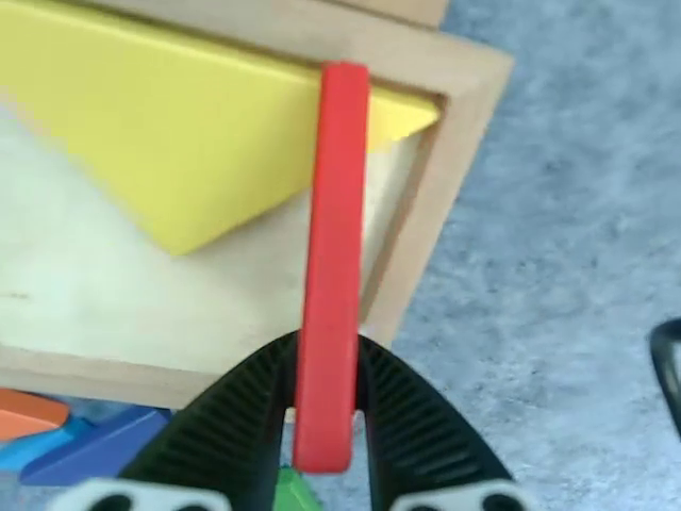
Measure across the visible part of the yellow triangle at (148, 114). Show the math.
Actual span ≈ 3.9 cm
Edge pixels: (123, 208), (171, 30)
Apparent span = √((171 - 123)² + (208 - 30)²) = 184 px
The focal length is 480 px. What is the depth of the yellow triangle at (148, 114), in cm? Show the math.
Depth = focal length × actual span / apparent span = 480 × 3.9 / 184 = 10.2 cm
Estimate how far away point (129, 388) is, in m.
0.142
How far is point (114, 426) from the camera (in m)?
0.152
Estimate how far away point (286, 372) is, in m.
0.108
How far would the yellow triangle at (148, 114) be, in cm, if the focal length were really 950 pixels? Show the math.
Depth = focal length × actual span / apparent span = 950 × 3.9 / 184 = 20.1 cm
